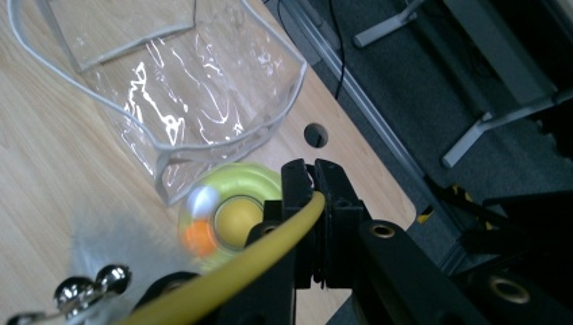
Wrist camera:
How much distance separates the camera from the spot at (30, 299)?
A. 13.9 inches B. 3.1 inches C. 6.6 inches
A
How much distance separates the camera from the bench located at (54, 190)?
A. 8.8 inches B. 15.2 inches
B
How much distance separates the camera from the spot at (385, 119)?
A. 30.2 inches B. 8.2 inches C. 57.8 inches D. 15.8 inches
C
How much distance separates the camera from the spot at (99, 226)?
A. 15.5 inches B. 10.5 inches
A
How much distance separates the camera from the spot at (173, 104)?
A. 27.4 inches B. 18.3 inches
B
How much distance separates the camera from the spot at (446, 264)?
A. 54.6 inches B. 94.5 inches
A
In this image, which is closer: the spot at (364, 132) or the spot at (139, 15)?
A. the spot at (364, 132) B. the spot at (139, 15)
B
